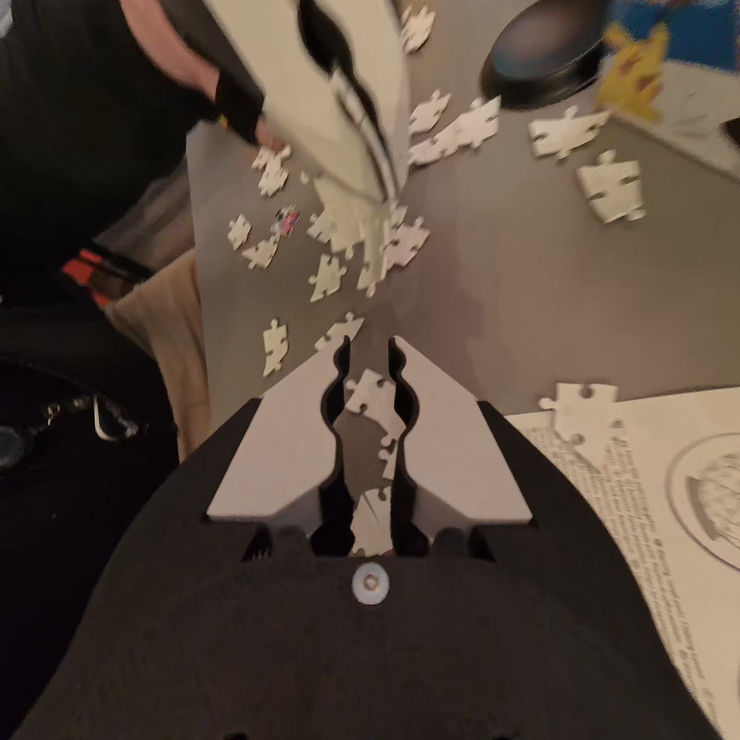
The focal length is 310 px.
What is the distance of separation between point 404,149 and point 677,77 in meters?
0.13

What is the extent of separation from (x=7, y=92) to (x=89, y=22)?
0.08 metres

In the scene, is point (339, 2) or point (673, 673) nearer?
point (673, 673)

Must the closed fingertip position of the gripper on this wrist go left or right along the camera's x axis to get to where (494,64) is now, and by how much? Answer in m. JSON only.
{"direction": "right", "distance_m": 0.086}

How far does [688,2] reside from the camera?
0.399 ft

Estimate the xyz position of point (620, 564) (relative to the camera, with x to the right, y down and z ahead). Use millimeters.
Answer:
(45, 35, 56)

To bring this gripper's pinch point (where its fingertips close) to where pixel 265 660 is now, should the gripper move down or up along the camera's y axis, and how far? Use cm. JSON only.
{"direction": "down", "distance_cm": 5.4}

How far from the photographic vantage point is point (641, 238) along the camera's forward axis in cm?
15.8

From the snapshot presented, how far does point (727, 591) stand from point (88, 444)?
0.37 meters

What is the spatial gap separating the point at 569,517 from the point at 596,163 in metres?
0.21

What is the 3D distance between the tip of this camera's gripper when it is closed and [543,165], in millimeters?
160

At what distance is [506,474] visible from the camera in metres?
0.07

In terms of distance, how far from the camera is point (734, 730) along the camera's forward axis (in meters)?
0.10

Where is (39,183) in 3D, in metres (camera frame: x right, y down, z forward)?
(-0.247, -0.140, 0.233)

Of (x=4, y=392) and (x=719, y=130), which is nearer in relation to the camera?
(x=719, y=130)

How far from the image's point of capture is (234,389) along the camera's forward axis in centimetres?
26.2

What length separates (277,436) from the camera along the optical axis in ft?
0.27

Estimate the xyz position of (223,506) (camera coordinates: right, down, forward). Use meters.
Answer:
(-0.031, 0.028, 0.065)

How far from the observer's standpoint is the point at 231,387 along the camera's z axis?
10.43 inches

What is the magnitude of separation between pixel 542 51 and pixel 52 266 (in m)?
0.44

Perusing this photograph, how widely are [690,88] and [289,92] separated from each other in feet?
0.58

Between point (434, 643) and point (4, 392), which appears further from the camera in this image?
point (4, 392)

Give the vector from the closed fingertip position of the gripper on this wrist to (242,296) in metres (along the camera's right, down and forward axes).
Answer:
(-0.121, -0.055, 0.140)

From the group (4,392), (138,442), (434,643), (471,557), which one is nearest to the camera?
(434,643)

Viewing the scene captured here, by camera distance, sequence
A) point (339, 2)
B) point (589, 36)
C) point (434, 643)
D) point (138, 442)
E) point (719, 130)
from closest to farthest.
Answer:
point (434, 643)
point (339, 2)
point (719, 130)
point (589, 36)
point (138, 442)

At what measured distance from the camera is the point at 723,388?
12.9 centimetres

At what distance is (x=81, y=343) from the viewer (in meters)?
0.27
